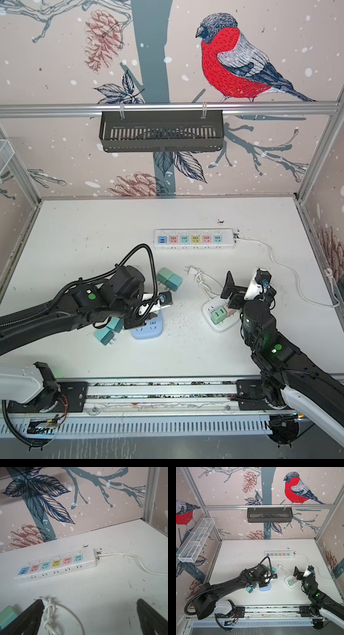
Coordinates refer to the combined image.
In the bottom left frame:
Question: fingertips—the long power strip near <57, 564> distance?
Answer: Around 10.8 inches.

